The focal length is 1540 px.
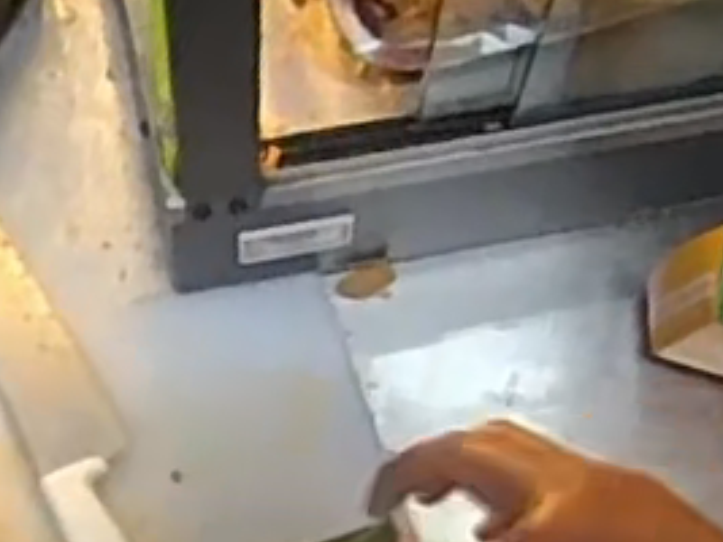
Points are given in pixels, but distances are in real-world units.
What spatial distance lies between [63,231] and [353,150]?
206mm

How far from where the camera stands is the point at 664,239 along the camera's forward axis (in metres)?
0.884

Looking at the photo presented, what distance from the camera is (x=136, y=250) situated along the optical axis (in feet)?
2.857

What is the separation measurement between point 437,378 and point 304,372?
2.91 inches

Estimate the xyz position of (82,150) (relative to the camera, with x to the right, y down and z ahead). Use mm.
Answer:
(-161, -69, 888)

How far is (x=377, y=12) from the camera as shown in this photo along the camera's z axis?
2.578 ft

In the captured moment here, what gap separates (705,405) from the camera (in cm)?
85.3

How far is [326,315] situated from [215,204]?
0.442 feet

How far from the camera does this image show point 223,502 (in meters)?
0.806

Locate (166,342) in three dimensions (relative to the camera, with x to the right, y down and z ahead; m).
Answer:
(-0.108, 0.040, 0.848)

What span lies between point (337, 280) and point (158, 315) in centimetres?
10.2

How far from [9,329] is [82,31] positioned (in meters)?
0.205

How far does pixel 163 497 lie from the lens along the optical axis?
803mm

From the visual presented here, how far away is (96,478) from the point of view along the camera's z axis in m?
0.797

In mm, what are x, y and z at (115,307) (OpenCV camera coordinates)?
(-137, 20, 851)

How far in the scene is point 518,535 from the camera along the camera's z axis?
523 mm

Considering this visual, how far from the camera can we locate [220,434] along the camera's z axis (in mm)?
827

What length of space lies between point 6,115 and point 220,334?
181mm
